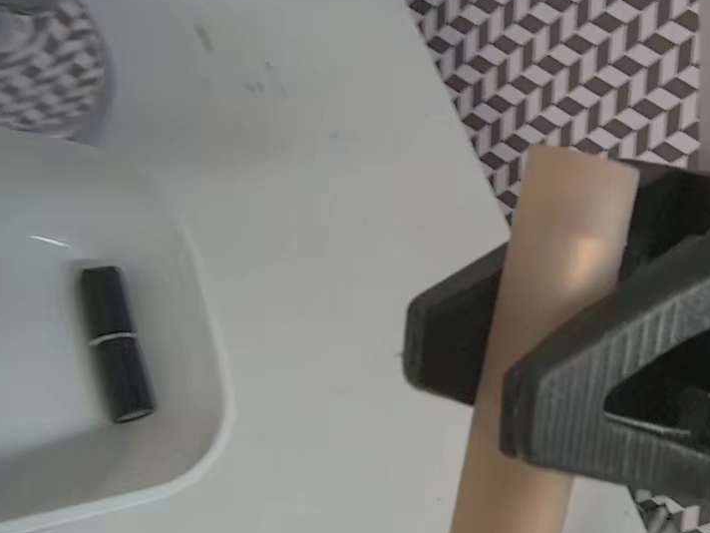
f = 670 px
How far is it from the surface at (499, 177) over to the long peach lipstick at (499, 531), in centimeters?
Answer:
72.4
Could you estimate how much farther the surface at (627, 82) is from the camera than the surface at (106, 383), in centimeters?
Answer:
28.2
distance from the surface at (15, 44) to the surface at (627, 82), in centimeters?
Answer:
53.7
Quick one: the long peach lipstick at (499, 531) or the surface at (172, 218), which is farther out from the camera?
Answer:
surface at (172, 218)
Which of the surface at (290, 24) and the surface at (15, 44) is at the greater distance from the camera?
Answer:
surface at (290, 24)
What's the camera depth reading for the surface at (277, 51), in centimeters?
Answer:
64.6
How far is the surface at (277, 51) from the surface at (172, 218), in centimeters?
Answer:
29.1
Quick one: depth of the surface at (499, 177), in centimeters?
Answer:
80.6
